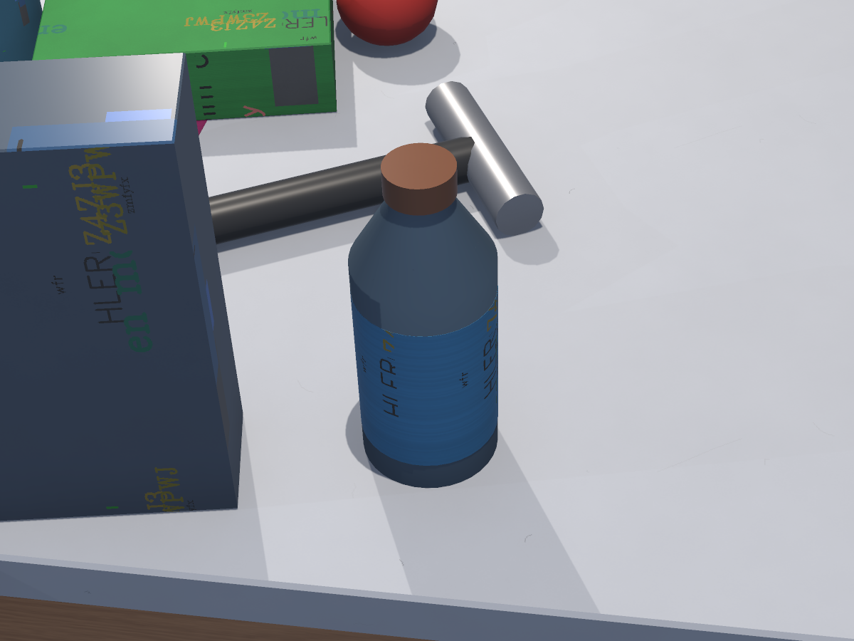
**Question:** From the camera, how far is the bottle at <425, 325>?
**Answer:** 633 millimetres

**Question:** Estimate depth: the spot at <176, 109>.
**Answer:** 572 millimetres

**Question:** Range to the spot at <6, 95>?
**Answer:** 582 millimetres

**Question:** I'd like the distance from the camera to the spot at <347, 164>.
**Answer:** 837 millimetres

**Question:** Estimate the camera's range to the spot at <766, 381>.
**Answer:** 742 millimetres

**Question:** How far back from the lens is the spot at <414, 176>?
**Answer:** 612 millimetres

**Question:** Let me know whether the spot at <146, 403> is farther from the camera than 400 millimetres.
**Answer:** yes

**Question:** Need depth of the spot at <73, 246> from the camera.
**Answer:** 588 millimetres

